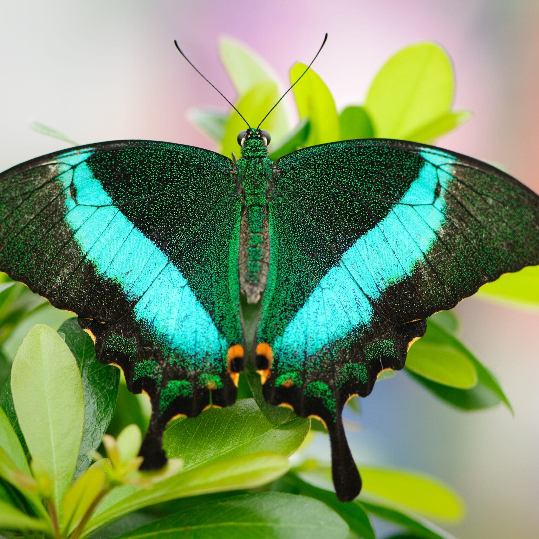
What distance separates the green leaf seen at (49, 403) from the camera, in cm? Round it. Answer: 11 centimetres.
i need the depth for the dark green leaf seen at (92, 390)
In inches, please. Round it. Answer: 5 inches.
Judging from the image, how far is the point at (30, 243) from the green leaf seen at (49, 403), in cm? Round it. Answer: 3 centimetres.
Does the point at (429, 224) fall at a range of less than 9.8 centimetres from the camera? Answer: No.
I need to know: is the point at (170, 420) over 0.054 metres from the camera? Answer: Yes.
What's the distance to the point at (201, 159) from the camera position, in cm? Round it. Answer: 14 centimetres.
